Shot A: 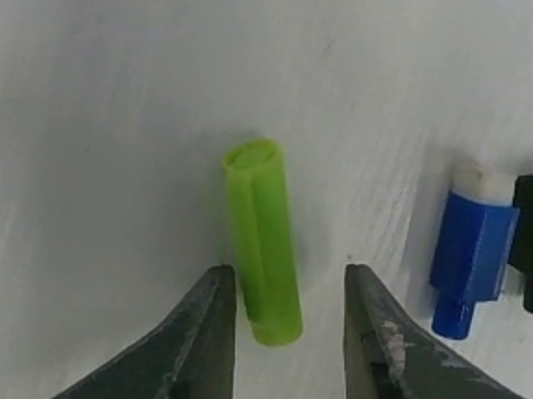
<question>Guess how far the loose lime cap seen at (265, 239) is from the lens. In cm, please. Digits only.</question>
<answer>14.2</answer>
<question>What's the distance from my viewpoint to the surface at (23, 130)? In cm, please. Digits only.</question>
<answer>13.0</answer>
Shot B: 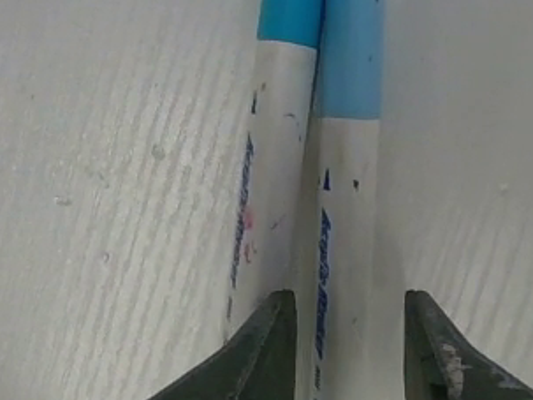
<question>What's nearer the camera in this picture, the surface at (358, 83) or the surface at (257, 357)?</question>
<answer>surface at (257, 357)</answer>
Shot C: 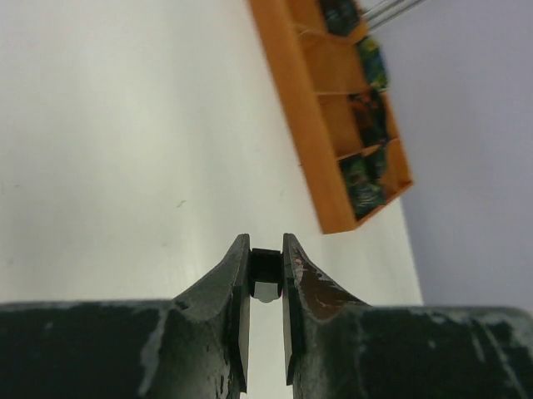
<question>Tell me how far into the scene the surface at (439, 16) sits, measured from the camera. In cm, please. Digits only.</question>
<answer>64.7</answer>
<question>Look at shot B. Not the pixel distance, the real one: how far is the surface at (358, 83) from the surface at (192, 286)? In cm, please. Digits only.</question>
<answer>5.9</answer>
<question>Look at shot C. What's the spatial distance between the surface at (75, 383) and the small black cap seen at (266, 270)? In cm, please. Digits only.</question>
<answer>9.4</answer>
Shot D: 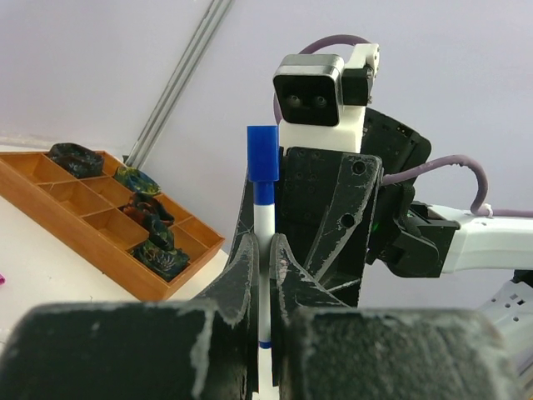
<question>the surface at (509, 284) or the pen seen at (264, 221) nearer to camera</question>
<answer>pen seen at (264, 221)</answer>
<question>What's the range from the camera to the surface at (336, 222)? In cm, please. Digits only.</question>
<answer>18.3</answer>
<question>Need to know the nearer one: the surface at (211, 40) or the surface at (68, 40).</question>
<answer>surface at (68, 40)</answer>
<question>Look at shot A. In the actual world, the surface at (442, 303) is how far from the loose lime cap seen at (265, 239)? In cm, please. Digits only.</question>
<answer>5.0</answer>
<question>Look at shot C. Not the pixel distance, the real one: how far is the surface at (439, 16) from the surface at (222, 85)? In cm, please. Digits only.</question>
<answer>55.0</answer>
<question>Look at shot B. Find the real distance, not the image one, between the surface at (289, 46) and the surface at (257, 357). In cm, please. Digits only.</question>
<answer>6.6</answer>
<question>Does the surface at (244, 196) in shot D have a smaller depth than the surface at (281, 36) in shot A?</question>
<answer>No.</answer>
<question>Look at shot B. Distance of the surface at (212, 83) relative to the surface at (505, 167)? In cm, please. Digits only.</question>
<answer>6.8</answer>
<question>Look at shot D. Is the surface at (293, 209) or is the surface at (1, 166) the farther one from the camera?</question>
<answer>surface at (1, 166)</answer>
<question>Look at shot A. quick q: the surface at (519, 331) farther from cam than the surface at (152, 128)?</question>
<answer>Yes.</answer>
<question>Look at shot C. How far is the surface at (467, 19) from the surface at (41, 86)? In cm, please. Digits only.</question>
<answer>71.8</answer>
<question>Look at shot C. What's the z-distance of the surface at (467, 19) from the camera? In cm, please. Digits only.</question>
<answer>61.8</answer>
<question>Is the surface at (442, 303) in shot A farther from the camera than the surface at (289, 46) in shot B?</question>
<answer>Yes.</answer>
